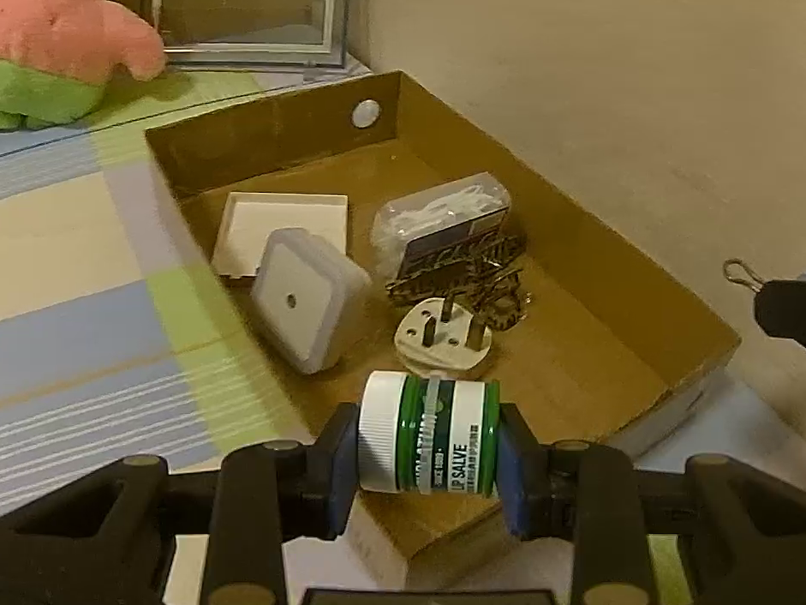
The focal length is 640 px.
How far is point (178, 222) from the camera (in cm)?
35.0
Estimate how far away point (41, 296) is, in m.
0.363
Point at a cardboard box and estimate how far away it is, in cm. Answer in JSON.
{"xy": [611, 353], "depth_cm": 37.8}
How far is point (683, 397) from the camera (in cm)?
29.5
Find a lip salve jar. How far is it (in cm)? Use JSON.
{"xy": [426, 434], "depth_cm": 13.8}
